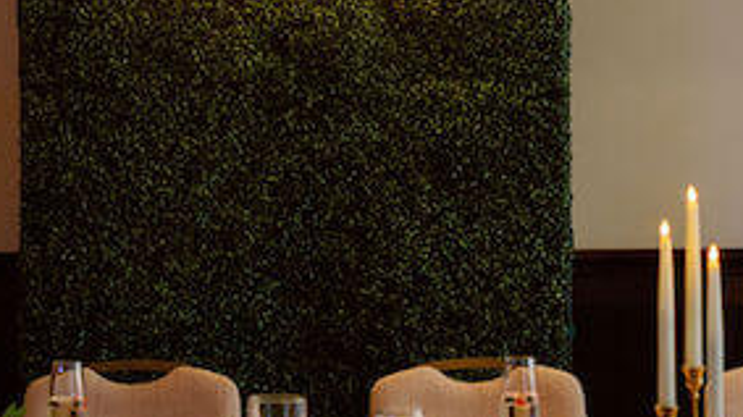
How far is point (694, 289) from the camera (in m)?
2.402
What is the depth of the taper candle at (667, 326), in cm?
237.3
